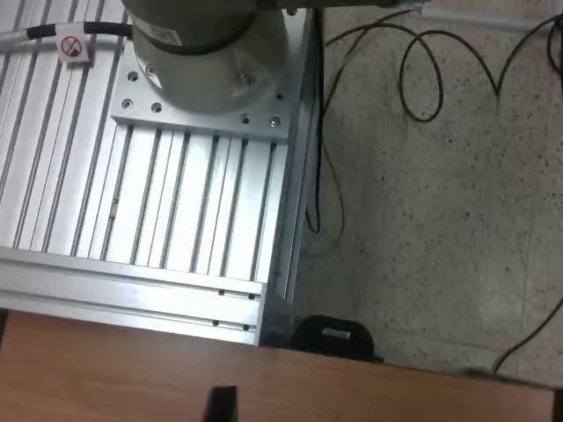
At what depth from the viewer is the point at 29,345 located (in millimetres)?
577

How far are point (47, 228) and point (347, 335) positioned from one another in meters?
0.59

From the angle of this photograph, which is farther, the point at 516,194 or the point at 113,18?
the point at 516,194

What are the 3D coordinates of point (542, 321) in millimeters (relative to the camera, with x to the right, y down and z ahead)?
(641, 267, 1332)

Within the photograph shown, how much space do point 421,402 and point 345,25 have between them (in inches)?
48.25

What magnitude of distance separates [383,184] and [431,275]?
0.876ft

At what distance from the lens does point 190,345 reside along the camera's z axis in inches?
22.32

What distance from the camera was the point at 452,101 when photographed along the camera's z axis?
4.803 ft

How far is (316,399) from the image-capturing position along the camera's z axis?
21.59 inches

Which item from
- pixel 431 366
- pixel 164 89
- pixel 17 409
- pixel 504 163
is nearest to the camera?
pixel 164 89

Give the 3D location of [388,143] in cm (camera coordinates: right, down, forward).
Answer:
(29.1, -18.6, 145.2)

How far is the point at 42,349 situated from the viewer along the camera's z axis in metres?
0.57

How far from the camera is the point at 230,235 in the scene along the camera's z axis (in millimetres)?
533

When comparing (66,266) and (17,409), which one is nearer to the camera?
(66,266)

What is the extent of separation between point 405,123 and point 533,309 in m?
0.57

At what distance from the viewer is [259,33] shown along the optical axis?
1.590ft

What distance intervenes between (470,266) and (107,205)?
3.492ft

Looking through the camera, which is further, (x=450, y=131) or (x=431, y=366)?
(x=450, y=131)

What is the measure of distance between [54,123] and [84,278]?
168 mm

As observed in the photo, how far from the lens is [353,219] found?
55.63 inches

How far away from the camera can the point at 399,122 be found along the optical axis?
146.2cm

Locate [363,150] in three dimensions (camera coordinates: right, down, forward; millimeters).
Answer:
(225, -168, 1452)

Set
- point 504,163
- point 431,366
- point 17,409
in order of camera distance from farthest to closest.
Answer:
point 504,163 > point 431,366 > point 17,409
